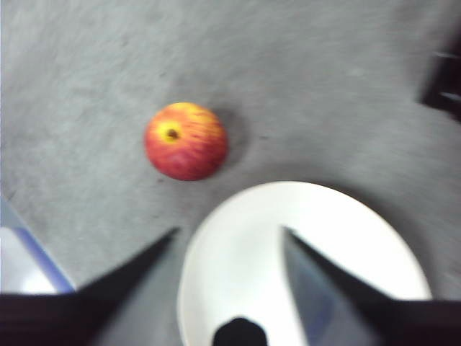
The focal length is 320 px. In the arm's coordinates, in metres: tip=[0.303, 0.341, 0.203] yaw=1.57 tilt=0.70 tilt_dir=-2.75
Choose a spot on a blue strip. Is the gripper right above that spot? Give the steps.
Blue strip: pixel (53, 273)
Going straight down, the gripper lands at: (298, 256)
Offset right in the image ≈ -0.274 m
Offset up in the image ≈ -0.019 m
Image right, in the arm's axes = (cos(yaw), sin(yaw)) = (cos(1.57), sin(1.57)) = (0.001, 1.000)
Image up, in the arm's axes = (-sin(yaw), cos(yaw)) = (-1.000, 0.001)
Move = offset right · image right + offset up · image up = -0.274 · (0.001, 1.000) + (-0.019) · (-1.000, 0.001) = (0.019, -0.274) m
New position = tip + move = (0.303, 0.341) + (0.019, -0.274) = (0.322, 0.067) m
Distance to move = √(0.019² + (-0.274)²) = 0.275 m
Lined up (within 0.02 m)? 0.275 ≥ 0.02, so no
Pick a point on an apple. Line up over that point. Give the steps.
Apple: pixel (184, 136)
Going straight down, the gripper lands at: (298, 256)
Offset right in the image ≈ -0.082 m
Offset up in the image ≈ 0.096 m
Image right, in the arm's axes = (cos(yaw), sin(yaw)) = (cos(1.57), sin(1.57)) = (0.001, 1.000)
Image up, in the arm's axes = (-sin(yaw), cos(yaw)) = (-1.000, 0.001)
Move = offset right · image right + offset up · image up = -0.082 · (0.001, 1.000) + 0.096 · (-1.000, 0.001) = (-0.096, -0.082) m
New position = tip + move = (0.303, 0.341) + (-0.096, -0.082) = (0.207, 0.259) m
Distance to move = √((-0.096)² + (-0.082)²) = 0.126 m
Lined up to begin with (within 0.02 m)? 0.126 ≥ 0.02, so no
